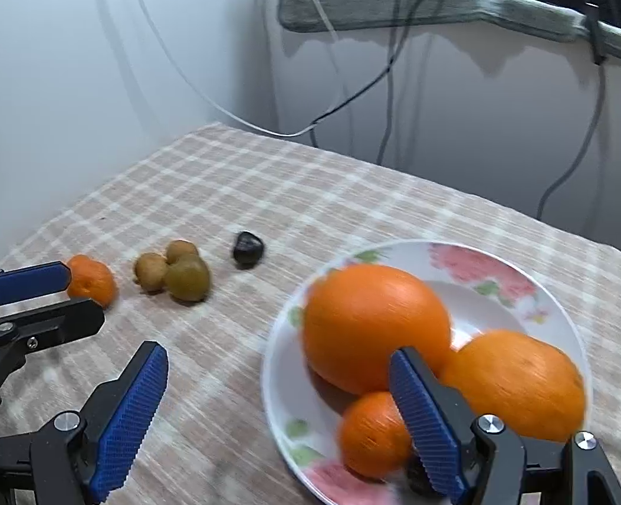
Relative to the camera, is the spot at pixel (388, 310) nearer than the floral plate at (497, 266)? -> Yes
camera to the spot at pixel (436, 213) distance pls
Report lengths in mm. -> 306 millimeters
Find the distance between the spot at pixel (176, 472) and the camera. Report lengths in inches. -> 6.0 inches
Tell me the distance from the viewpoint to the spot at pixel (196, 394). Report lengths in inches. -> 7.4 inches
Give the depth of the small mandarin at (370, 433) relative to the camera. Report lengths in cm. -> 12.8 centimeters
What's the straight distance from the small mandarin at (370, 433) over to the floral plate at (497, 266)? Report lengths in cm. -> 14.3 centimeters
